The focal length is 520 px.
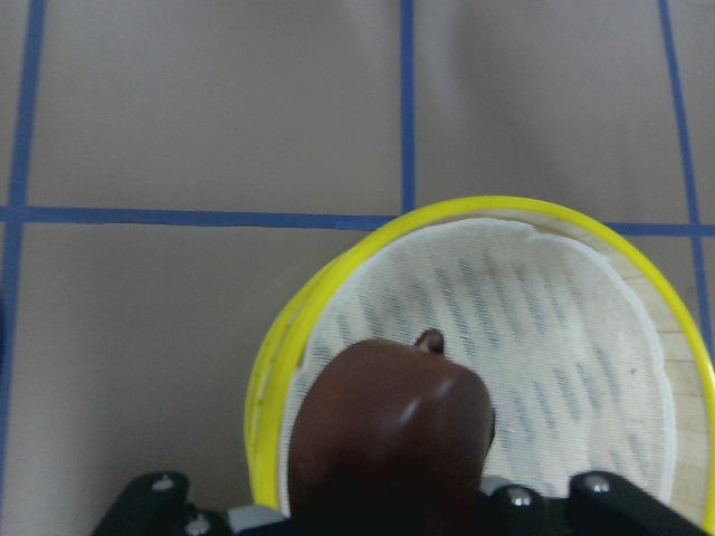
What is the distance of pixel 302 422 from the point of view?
13.1cm

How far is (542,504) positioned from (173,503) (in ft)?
0.258

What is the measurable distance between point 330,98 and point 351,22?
0.060 metres

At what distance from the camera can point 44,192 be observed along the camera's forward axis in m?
0.291

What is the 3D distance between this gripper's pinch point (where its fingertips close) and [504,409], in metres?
0.120

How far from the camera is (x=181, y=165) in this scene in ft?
1.035

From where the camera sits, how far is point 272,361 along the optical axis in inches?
9.01

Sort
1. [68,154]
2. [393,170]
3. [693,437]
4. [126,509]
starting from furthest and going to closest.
1. [393,170]
2. [68,154]
3. [693,437]
4. [126,509]

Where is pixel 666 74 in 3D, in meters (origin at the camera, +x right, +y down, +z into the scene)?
(0.265, -0.168, 0.448)

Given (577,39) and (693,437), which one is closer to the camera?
(693,437)

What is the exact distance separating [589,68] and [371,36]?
0.189 m

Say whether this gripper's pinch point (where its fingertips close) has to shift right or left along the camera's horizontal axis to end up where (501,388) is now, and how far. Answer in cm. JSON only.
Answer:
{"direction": "right", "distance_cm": 5.9}

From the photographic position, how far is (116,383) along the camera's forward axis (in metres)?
0.288

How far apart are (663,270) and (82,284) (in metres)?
0.420

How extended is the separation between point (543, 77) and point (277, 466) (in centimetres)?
35.1

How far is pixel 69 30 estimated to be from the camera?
306 millimetres

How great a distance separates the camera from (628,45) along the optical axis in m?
0.439

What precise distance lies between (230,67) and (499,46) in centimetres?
20.6

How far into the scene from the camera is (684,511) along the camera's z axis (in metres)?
0.246

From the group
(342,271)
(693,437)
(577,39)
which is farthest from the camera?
(577,39)

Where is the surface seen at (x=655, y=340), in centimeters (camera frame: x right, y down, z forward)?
(14.9, 3.7, 26.3)

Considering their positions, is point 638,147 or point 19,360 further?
point 638,147

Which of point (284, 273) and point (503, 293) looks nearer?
point (503, 293)

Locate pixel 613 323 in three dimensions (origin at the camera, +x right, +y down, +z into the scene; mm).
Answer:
(130, 29, 268)

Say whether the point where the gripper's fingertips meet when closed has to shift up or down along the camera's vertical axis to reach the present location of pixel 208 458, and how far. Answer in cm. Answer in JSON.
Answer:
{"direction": "down", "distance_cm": 5.0}

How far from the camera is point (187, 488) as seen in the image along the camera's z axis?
11.6 centimetres

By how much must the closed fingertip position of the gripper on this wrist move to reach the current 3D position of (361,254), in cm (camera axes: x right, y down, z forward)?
(-1.2, -6.4, 7.0)
